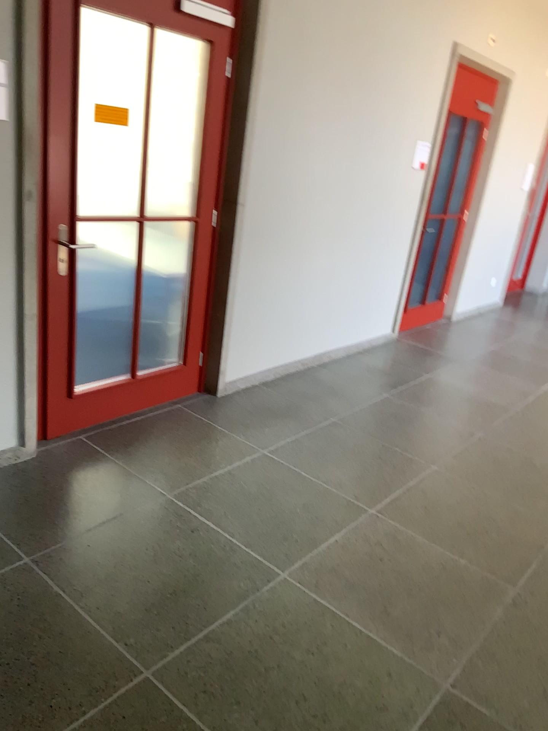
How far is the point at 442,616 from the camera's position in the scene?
2.25m

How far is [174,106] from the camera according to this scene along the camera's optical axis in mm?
3080

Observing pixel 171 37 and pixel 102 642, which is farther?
pixel 171 37

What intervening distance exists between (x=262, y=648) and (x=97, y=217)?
6.51ft

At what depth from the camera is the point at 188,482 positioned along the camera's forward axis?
2.88m

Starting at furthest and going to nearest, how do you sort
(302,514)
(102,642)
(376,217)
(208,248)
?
(376,217) → (208,248) → (302,514) → (102,642)

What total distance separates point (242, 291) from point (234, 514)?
1.58 m

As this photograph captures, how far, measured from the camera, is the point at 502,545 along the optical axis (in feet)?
9.01

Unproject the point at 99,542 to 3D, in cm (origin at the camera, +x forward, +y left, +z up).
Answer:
(237, 68, -72)

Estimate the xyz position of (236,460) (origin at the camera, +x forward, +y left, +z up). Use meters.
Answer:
(3.14, 0.19, -0.53)

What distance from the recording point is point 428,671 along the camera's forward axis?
2.01 meters

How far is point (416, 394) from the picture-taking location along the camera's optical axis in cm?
434

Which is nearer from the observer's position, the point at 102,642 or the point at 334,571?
the point at 102,642

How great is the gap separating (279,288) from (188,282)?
2.55ft

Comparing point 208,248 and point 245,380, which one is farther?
point 245,380

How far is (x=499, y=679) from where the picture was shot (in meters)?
2.02

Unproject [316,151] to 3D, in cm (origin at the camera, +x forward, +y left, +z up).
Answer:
(394, -29, 134)

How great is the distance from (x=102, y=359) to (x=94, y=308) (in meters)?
0.30

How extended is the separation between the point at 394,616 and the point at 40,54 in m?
2.56

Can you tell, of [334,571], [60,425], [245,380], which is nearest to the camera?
[334,571]

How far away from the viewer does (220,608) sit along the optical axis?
2148mm

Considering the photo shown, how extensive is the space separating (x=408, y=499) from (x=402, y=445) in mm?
586

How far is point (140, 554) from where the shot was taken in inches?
92.3
